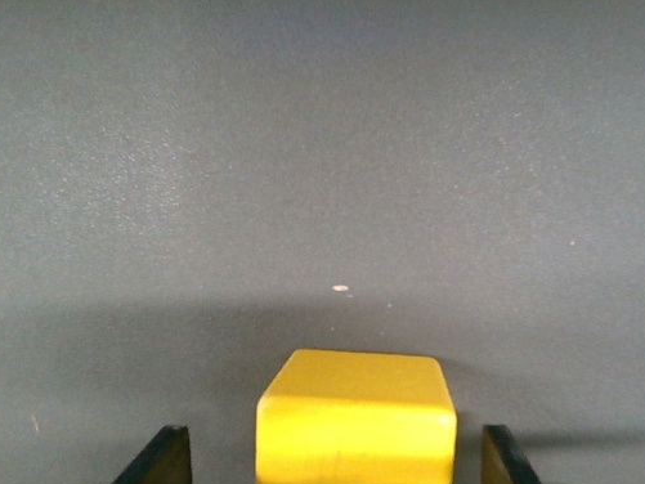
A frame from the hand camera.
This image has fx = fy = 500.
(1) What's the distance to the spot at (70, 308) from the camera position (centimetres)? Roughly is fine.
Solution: 18 cm.
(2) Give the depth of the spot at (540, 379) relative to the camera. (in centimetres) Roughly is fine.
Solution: 16 cm.
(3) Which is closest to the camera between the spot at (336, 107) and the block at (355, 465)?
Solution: The block at (355, 465).
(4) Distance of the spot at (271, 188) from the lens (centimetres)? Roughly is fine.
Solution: 17 cm.
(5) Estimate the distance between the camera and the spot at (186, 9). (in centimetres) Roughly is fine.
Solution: 17 cm.
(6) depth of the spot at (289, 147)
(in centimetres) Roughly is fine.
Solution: 17 cm.
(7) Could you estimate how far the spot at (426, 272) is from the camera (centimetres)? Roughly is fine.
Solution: 17 cm.
